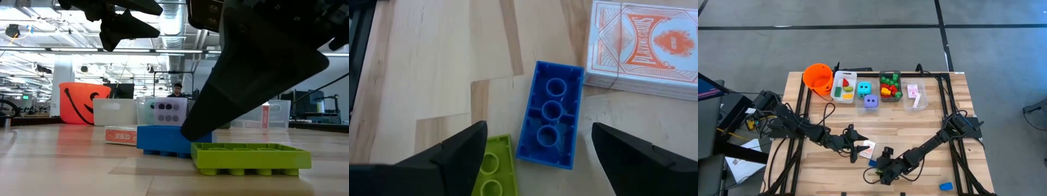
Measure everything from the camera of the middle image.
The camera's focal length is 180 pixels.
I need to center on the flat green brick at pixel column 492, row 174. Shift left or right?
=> Left.
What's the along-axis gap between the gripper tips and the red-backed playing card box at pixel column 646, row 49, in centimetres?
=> Approximately 3.1 centimeters.
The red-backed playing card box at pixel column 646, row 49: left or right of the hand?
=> Right.
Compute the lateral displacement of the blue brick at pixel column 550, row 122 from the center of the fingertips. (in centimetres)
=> Right: 0.6 centimeters.
